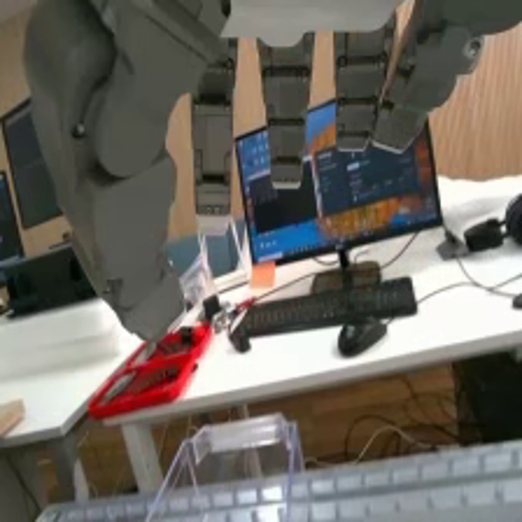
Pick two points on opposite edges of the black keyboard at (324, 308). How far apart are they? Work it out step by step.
True span ≈ 43.6 cm
Opposite edges: (243, 319), (414, 296)
Span in pixels = sqrt((414 - 243)^2 + (319 - 296)^2) = 173 px
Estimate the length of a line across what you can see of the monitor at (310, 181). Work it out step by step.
True span ≈ 53.6 cm
Opposite edges: (244, 195), (431, 157)
Span in pixels = sqrt((431 - 244)^2 + (195 - 157)^2) = 191 px
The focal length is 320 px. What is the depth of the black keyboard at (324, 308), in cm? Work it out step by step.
Distance from the camera = focal length * true span / span in pixels = 320 * 43.6 / 173 = 80.6 cm
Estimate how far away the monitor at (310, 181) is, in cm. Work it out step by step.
Distance from the camera = focal length * true span / span in pixels = 320 * 53.6 / 191 = 89.8 cm
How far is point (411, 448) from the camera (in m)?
1.42
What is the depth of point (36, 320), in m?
1.01
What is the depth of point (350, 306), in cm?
75.8
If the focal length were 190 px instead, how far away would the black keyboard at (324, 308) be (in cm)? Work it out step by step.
Distance from the camera = focal length * true span / span in pixels = 190 * 43.6 / 173 = 47.9 cm
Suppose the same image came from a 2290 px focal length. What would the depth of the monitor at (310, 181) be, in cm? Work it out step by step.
Distance from the camera = focal length * true span / span in pixels = 2290 * 53.6 / 191 = 642.6 cm
